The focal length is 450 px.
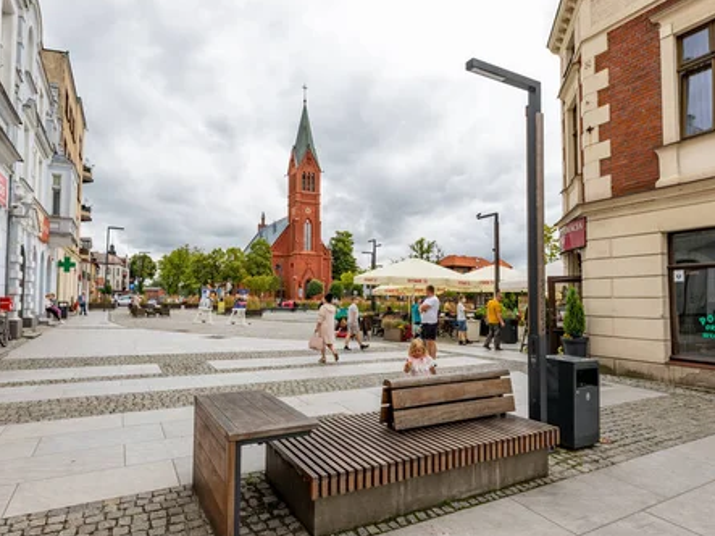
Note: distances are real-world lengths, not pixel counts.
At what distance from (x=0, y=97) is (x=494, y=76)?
10177mm

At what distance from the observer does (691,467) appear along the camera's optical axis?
4.52 meters

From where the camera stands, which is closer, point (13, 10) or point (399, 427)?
point (399, 427)

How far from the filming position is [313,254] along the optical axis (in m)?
68.7

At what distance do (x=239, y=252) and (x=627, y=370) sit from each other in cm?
5706

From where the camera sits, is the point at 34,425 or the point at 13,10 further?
the point at 13,10

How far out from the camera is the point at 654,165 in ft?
30.9

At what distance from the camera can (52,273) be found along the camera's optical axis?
23643 mm

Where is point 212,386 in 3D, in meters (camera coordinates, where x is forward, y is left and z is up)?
(7.35, 2.45, -1.99)

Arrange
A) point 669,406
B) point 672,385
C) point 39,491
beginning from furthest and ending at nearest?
point 672,385 > point 669,406 > point 39,491

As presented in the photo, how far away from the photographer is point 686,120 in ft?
30.2

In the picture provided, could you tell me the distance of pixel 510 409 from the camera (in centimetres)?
433

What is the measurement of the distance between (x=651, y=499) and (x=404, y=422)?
1.99 m

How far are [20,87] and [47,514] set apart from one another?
15024 mm

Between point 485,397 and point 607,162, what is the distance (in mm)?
8029

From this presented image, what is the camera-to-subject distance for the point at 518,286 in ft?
54.3

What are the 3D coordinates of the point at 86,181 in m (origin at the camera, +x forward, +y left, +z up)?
(38.89, 24.60, 7.80)

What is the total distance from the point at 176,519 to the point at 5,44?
1505cm

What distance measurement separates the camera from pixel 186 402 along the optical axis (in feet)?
20.6

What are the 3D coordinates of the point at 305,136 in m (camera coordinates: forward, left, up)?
(73.78, 8.73, 21.41)

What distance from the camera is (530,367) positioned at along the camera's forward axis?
5166 millimetres

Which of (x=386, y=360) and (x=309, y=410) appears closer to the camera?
(x=309, y=410)

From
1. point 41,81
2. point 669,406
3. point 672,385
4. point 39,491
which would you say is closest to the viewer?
point 39,491
